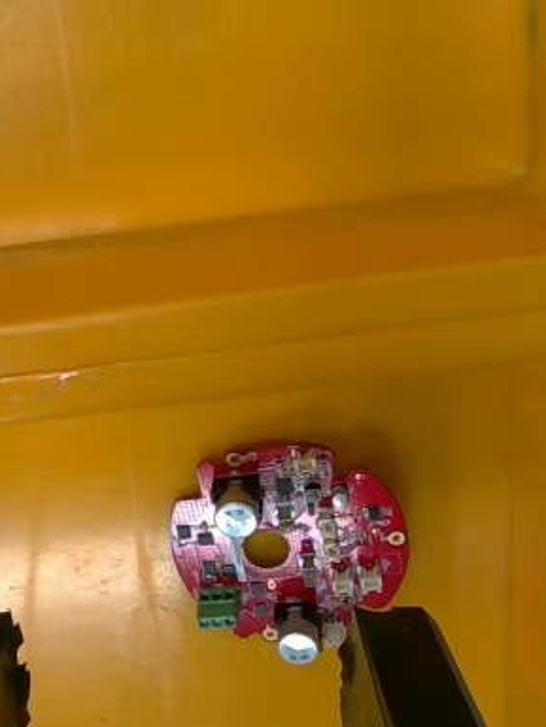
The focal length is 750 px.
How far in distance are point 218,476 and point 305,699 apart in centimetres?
12.6

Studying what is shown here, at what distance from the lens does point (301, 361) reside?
0.207 m

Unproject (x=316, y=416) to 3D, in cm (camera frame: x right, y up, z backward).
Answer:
(1.6, -1.9, -28.7)

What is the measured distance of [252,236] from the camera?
0.785 ft

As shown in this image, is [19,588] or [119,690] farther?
[119,690]

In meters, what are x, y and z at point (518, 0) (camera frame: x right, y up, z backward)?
(0.079, 0.116, -0.235)

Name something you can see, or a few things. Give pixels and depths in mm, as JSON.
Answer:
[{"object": "spare red circuit board", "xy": [290, 563], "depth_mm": 304}]

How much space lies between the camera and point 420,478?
0.303 m

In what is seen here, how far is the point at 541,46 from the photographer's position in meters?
0.240

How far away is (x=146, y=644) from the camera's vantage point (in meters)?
0.322

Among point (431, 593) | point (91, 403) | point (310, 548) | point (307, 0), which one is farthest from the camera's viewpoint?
point (431, 593)

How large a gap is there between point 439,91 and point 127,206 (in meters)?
0.110

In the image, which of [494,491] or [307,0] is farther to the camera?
[494,491]

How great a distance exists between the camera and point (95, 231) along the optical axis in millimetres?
246

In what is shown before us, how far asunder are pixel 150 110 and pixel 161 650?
22.4cm

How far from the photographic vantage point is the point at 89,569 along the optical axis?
0.992 feet

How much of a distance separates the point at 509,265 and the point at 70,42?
0.483 ft

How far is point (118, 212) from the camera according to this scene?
24.5 centimetres
